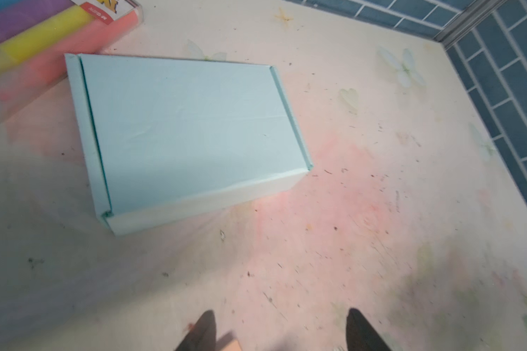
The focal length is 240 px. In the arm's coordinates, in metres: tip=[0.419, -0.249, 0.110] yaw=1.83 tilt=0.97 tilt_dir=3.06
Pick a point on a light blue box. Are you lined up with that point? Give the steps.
Light blue box: pixel (193, 144)
Going straight down, the gripper lands at: (216, 310)
Error right in the picture ≈ -0.037 m
Error up in the picture ≈ 0.100 m
Picture right, in the arm's axes = (cos(yaw), sin(yaw)) = (cos(1.83), sin(1.83)) = (-0.256, 0.967)
Picture up, in the arm's axes = (-sin(yaw), cos(yaw)) = (-0.967, -0.256)
Move = error right · picture right + error up · picture up = -0.037 · (-0.256, 0.967) + 0.100 · (-0.967, -0.256) = (-0.087, -0.061) m
Goal = tip + move = (0.419, -0.249) + (-0.087, -0.061) = (0.332, -0.310) m
Distance to move = √((-0.087)² + (-0.061)²) = 0.106 m
Lined up (within 0.02 m)? 0.106 ≥ 0.02, so no
